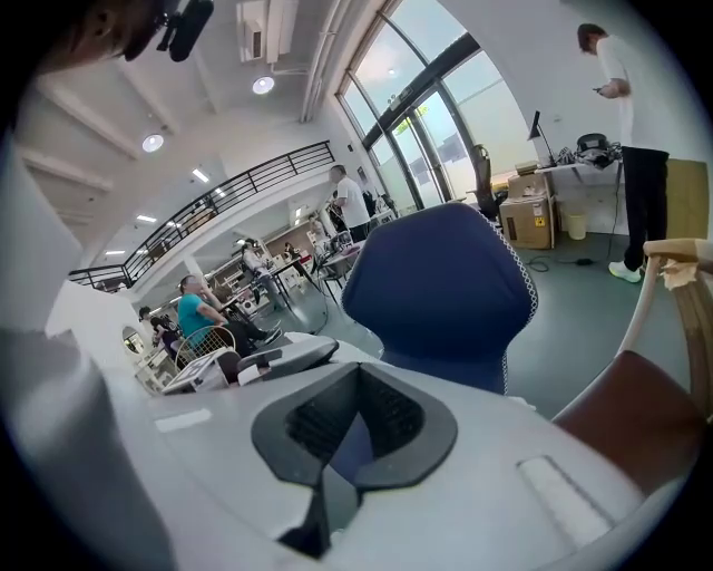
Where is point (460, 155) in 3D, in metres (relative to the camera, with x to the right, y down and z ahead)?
(1.558, -1.939, 2.003)

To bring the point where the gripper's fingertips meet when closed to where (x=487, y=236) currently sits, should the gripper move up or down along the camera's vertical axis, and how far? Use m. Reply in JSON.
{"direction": "up", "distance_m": 0.132}

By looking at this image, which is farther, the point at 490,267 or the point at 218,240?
the point at 218,240

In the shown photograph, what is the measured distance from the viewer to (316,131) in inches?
156.46

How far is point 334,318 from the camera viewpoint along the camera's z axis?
1.81m

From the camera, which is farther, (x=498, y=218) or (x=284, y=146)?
(x=284, y=146)

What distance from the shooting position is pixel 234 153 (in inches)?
130.99

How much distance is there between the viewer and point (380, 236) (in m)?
0.40

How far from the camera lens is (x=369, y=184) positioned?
3.83m

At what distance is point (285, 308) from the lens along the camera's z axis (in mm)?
2984

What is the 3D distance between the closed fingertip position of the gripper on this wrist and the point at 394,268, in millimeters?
301

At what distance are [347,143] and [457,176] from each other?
2.90 metres

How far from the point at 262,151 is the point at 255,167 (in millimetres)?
556

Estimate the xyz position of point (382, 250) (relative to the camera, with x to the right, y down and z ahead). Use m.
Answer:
(0.056, -0.075, 0.398)

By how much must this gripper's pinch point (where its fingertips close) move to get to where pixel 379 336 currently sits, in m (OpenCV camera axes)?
(0.067, 0.113, 0.386)

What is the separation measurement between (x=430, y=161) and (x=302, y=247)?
4.22 meters

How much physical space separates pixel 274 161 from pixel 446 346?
5494 mm

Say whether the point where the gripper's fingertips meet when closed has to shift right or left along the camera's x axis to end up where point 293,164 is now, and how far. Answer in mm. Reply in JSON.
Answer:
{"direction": "left", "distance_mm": 1829}

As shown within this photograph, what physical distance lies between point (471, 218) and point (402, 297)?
0.727ft

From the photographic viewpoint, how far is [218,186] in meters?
3.44

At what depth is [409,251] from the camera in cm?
35.6

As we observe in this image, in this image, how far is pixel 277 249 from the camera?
4938 mm

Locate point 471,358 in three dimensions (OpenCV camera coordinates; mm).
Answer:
(272, 188, 343)

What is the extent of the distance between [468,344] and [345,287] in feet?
1.09

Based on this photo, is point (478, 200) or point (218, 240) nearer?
point (478, 200)

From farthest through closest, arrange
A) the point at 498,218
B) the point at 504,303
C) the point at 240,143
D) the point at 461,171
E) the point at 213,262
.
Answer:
1. the point at 213,262
2. the point at 240,143
3. the point at 461,171
4. the point at 498,218
5. the point at 504,303

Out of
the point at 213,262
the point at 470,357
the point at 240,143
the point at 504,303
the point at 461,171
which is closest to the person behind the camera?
the point at 504,303
